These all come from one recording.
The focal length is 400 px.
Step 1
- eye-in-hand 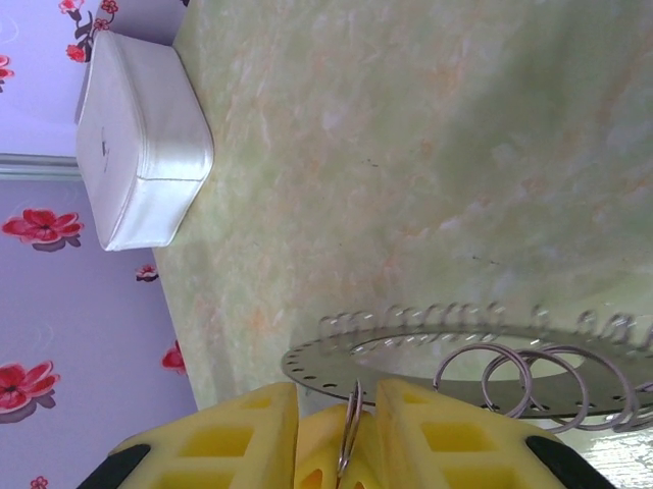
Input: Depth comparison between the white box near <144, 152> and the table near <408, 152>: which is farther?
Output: Farther: the white box
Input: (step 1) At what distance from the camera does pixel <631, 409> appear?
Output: Maybe 20.6 cm.
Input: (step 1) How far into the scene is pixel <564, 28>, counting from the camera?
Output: It's 21.8 cm away.
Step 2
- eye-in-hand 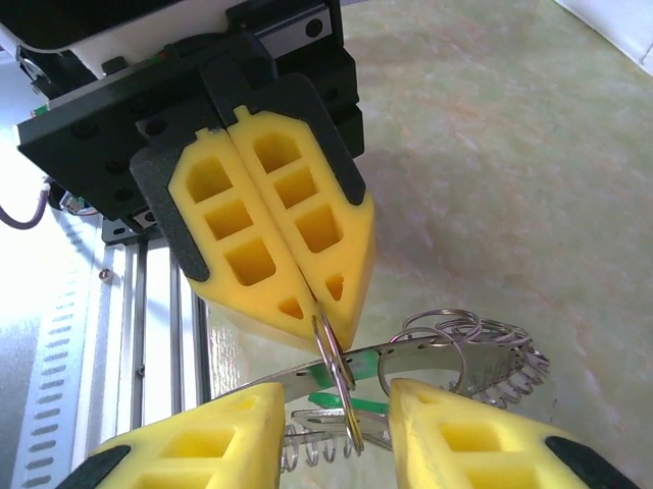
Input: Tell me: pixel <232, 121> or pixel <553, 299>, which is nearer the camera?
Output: Pixel <232, 121> sits closer.
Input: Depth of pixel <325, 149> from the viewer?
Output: Estimated at 10.5 cm.
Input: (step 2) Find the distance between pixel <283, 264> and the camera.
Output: About 9.9 cm.
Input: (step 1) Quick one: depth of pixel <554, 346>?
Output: Approximately 23.0 cm.
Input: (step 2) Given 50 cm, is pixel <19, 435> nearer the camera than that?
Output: Yes
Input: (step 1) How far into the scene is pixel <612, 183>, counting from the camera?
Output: Depth: 20.8 cm.
